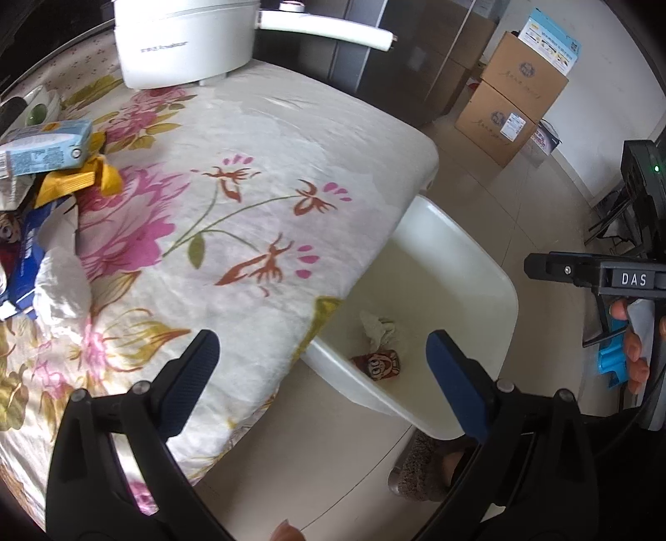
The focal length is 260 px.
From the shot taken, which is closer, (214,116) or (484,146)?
(214,116)

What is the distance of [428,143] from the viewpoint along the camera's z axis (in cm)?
27.3

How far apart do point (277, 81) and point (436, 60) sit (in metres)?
0.511

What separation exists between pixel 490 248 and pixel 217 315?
77.5 centimetres

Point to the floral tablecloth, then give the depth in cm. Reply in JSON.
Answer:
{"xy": [233, 166], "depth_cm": 19.5}

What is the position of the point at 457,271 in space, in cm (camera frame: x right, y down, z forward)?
(18.7, 1.4, 31.8)

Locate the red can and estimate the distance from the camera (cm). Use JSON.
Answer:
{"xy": [376, 366], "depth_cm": 38.4}

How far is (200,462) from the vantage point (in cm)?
10.6

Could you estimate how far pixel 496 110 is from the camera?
2.542ft

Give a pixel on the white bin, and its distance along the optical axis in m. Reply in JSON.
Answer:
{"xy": [465, 249], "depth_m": 0.289}

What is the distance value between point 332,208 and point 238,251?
0.255ft

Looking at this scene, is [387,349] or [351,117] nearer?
[351,117]

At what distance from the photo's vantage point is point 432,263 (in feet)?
1.127

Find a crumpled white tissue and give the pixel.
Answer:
(62,283)

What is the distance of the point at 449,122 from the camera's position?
99.9 centimetres

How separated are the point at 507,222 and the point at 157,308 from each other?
1.009 m

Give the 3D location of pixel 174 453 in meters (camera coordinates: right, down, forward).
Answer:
(-0.085, 0.111, 0.098)

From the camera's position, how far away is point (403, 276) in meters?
0.401

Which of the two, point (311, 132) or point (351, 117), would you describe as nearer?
point (311, 132)

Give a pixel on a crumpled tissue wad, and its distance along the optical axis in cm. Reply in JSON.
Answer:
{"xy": [378, 328], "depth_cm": 42.1}

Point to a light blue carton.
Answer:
[45, 148]

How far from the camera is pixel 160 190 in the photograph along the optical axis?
171mm

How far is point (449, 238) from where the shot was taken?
11.71 inches
